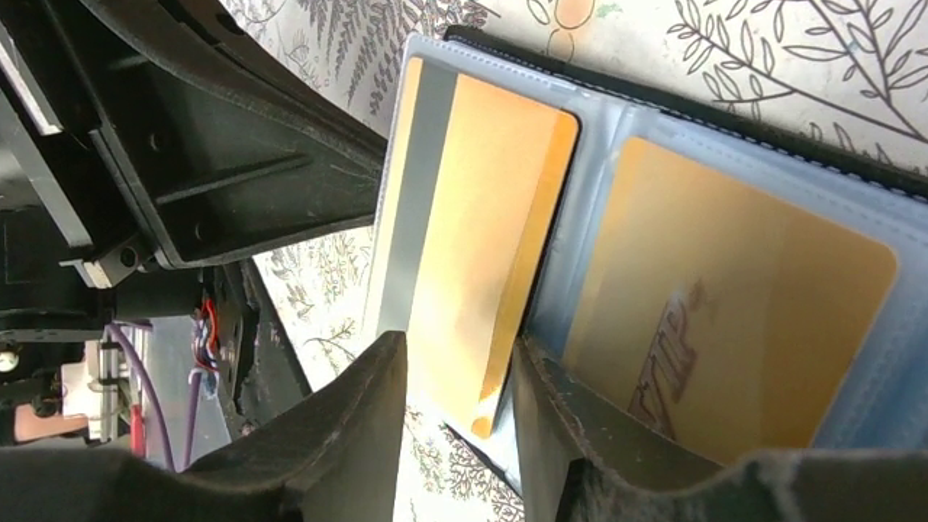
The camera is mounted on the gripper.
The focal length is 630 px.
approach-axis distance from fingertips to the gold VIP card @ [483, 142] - 0.03 metres
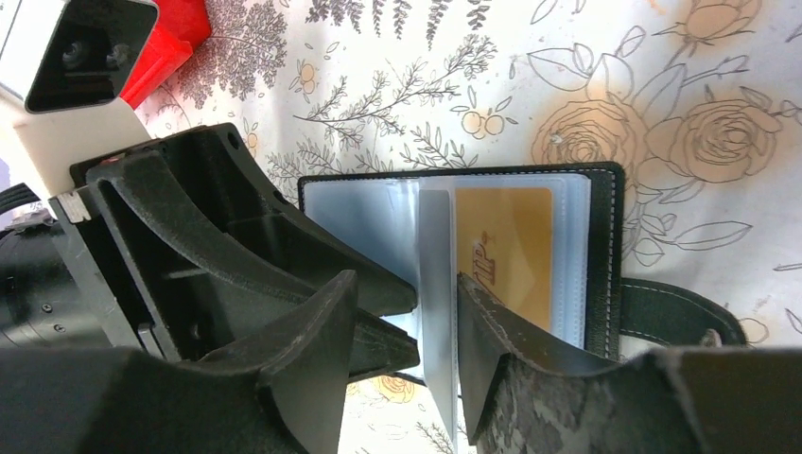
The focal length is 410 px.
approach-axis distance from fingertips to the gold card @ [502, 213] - 0.03 metres
